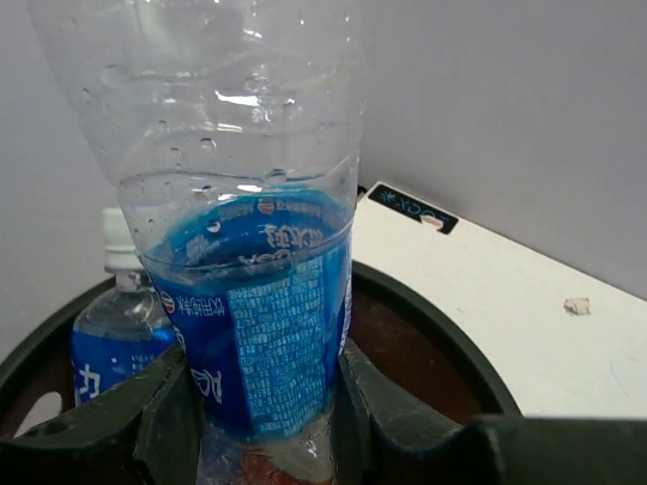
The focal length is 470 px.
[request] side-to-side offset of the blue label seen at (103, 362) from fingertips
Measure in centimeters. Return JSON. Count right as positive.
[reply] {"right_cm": -5.8}
